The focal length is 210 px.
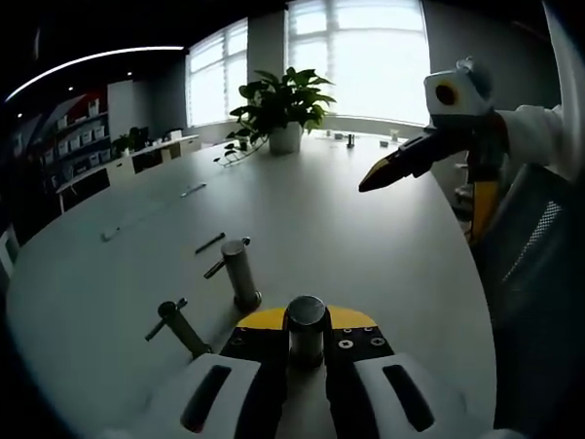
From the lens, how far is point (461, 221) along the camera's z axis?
1577 mm

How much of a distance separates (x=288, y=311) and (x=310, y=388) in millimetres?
71

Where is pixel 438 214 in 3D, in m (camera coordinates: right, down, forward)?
(0.272, -0.009, 0.316)

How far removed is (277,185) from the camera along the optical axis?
0.461 meters

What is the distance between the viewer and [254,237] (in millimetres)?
283

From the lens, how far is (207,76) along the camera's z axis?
2832 mm

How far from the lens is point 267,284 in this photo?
0.668 feet

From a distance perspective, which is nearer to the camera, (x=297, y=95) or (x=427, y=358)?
(x=427, y=358)

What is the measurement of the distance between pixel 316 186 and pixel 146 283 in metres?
0.375

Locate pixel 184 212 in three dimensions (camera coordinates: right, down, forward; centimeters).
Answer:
(-21.0, -1.3, 36.1)

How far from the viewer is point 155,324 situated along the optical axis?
0.149 meters

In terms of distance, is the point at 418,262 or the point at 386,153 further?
the point at 386,153

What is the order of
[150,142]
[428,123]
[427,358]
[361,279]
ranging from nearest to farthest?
[427,358] → [361,279] → [428,123] → [150,142]

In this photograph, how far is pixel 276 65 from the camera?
2131 millimetres

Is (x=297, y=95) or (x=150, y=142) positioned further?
(x=150, y=142)

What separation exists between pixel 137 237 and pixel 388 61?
2.568 m

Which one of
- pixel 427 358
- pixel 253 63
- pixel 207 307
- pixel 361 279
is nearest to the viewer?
pixel 427 358

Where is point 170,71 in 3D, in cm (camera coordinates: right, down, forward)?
(-278.0, -328.4, 311.3)

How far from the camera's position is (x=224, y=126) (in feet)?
10.091

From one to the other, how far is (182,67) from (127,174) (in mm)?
2759

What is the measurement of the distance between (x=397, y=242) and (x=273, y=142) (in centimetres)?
65.8

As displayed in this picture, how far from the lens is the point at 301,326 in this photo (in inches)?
3.78

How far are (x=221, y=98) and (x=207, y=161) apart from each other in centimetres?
292.2
